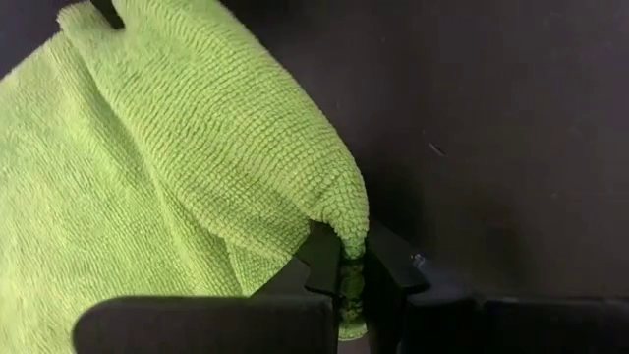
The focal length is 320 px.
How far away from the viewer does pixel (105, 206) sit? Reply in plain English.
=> Relative to the camera, pixel (105, 206) sits at a depth of 12.7 cm.
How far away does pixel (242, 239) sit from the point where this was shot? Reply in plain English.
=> From where the picture was taken, pixel (242, 239) is about 10.7 cm away.
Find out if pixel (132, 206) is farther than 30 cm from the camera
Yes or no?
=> No.
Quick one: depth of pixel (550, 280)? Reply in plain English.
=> The distance between the lens and pixel (550, 280) is 11.0 cm.
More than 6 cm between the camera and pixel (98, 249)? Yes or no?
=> Yes.
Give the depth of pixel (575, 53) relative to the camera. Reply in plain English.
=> Along the camera's viewing axis, pixel (575, 53) is 10.8 cm out.
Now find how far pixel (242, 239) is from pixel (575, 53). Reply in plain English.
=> In the real scene, pixel (575, 53) and pixel (242, 239) are separated by 13.0 cm, point to point.
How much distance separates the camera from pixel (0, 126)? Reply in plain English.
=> The distance between the lens and pixel (0, 126) is 13.6 cm.
